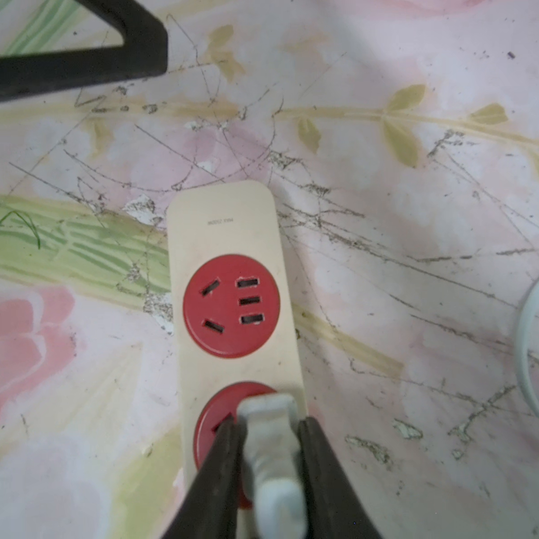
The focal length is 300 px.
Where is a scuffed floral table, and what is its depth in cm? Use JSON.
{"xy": [444, 280], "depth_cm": 14.5}
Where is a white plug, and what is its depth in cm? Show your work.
Location: (271, 471)
Endpoints: (248, 469), (298, 465)
Apparent size = √((298 - 248)² + (469 - 465)²) = 50 px
Physical size ≈ 1.2 cm
Depth = focal length · physical size / apparent size = 300 · 1.2 / 50 = 7.2 cm
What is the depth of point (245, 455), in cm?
8.1
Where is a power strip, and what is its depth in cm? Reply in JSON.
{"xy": [225, 225], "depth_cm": 12.3}
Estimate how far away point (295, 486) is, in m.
0.067
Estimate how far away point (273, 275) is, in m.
0.118
